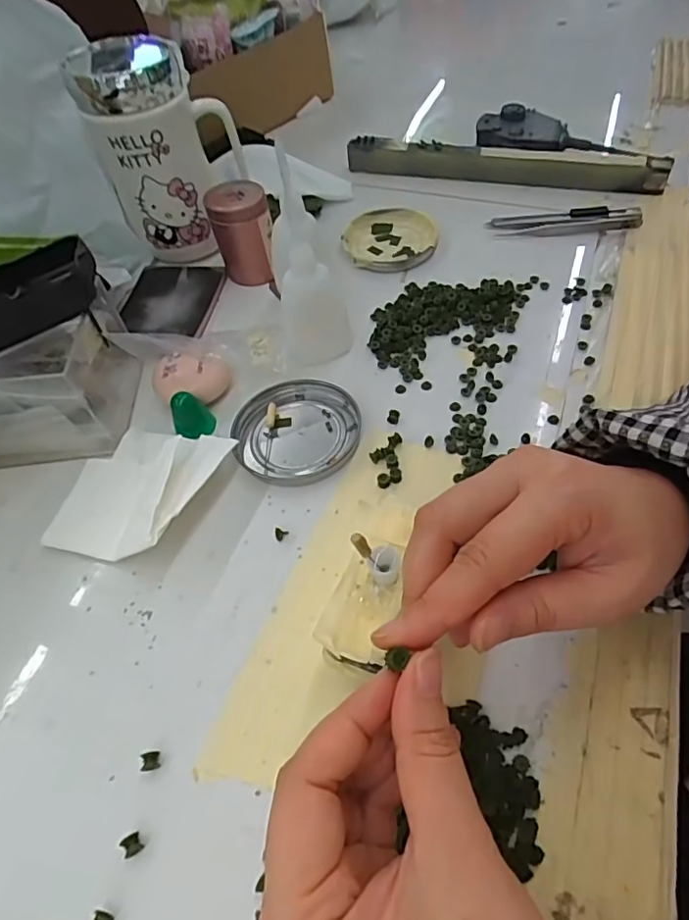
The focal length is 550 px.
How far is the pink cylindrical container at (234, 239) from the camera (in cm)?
42.9
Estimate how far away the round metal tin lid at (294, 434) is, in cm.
35.1
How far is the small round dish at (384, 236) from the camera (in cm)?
47.1
